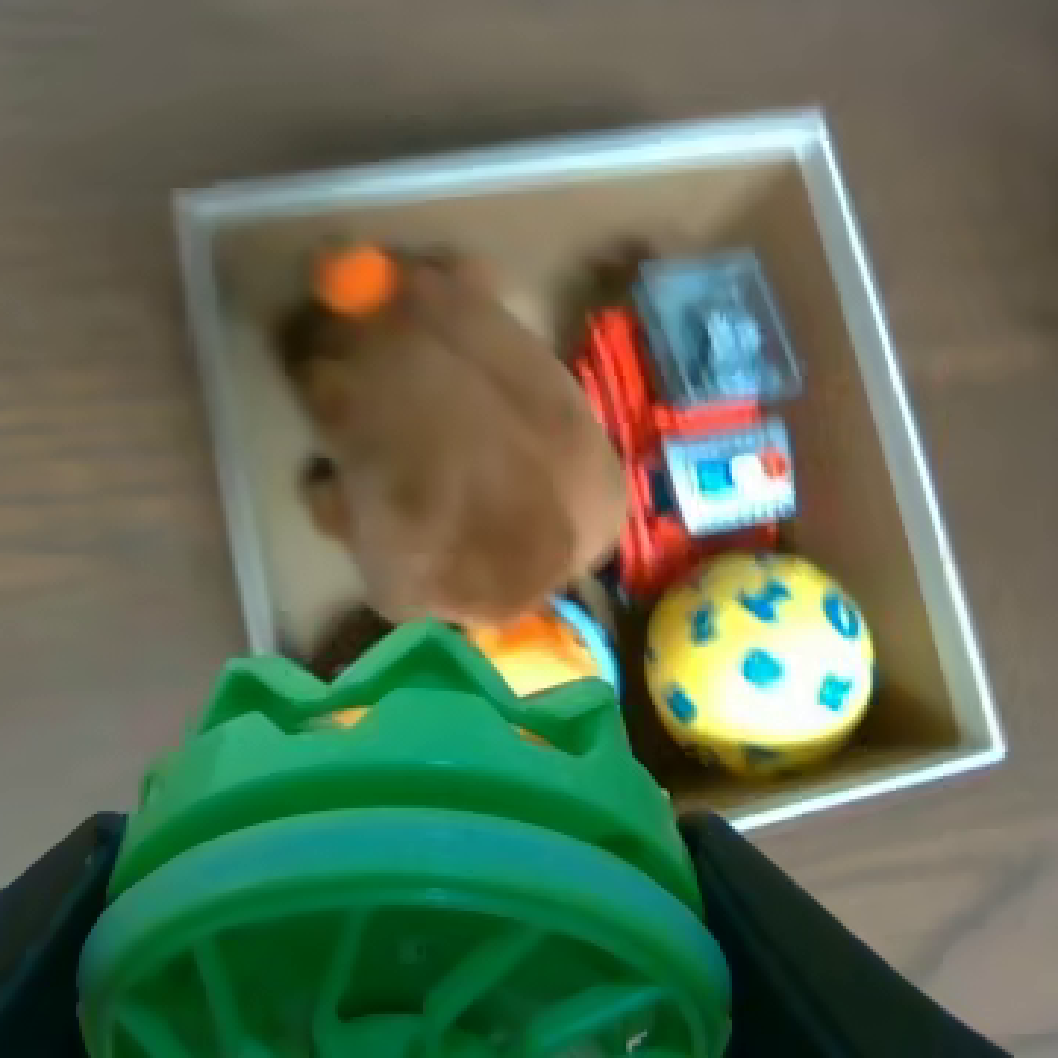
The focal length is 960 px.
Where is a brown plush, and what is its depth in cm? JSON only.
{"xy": [459, 483], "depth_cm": 26.3}
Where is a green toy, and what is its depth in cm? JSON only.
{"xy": [409, 891], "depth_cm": 6.8}
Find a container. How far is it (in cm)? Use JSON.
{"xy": [709, 186], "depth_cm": 28.1}
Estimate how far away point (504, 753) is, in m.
0.076
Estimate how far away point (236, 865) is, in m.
0.070
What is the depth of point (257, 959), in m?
0.074
